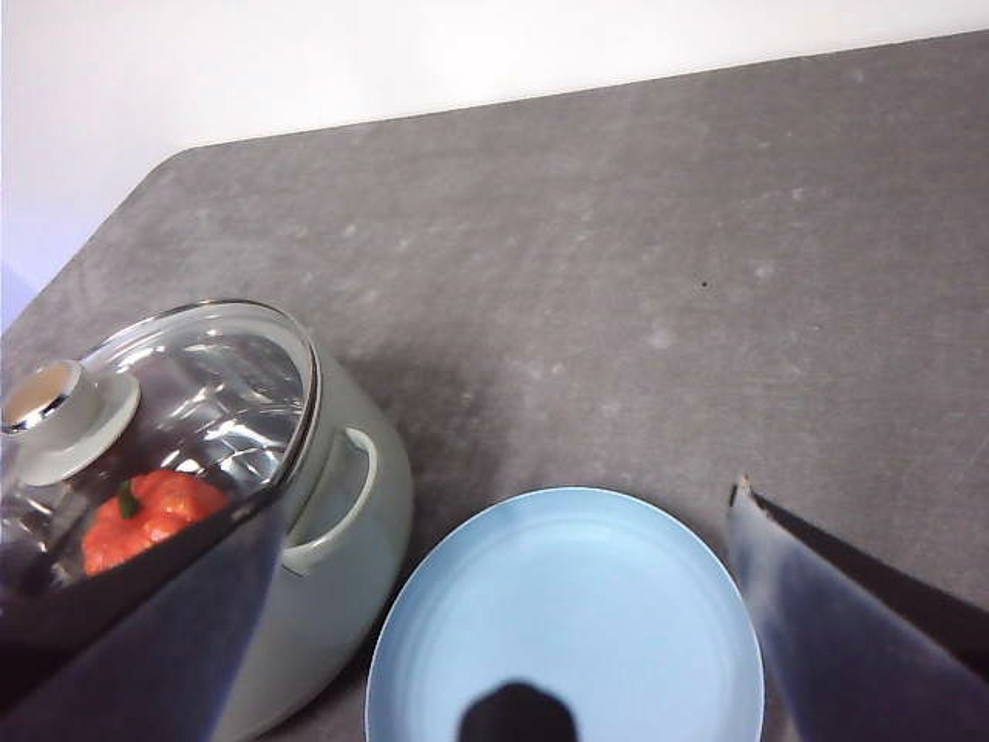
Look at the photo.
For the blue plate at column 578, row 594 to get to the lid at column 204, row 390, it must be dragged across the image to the left.
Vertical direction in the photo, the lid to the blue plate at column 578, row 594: down.
